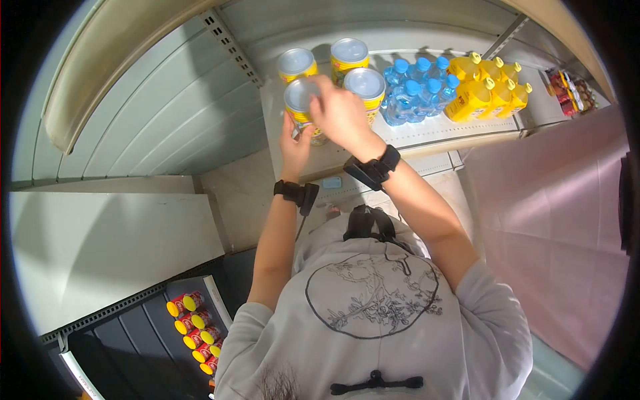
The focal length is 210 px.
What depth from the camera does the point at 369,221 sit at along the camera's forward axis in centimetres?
40.8

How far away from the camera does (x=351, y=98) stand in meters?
0.252

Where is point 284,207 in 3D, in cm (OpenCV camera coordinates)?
(-7.2, 0.7, 37.5)

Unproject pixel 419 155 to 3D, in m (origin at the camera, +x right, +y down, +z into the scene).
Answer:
(0.287, -0.145, 0.559)

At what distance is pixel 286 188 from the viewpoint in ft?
1.249

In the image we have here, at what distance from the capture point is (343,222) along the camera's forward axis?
1.369 ft

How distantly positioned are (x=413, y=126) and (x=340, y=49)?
294 millimetres

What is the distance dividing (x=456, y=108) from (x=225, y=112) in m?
0.804

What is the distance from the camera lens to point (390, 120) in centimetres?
49.8

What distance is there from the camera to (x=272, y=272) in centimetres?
32.7

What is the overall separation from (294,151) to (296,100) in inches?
3.99

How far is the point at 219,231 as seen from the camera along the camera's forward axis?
1.343 metres

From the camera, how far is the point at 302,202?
0.415 metres

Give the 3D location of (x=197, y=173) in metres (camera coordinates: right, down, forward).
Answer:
(-0.867, -0.211, 1.202)

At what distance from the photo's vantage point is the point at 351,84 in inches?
12.96

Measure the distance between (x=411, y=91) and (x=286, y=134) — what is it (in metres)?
0.277
